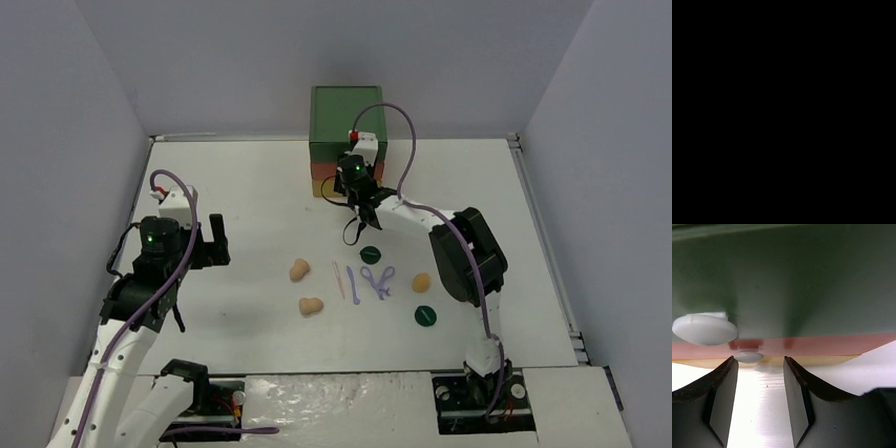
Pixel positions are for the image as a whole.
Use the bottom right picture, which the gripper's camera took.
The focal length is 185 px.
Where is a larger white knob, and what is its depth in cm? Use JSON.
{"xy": [704, 329], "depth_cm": 6.2}
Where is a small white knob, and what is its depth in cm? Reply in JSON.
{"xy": [748, 357], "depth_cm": 13.2}
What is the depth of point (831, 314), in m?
0.07
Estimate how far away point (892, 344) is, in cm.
22.9
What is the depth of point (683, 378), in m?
0.25
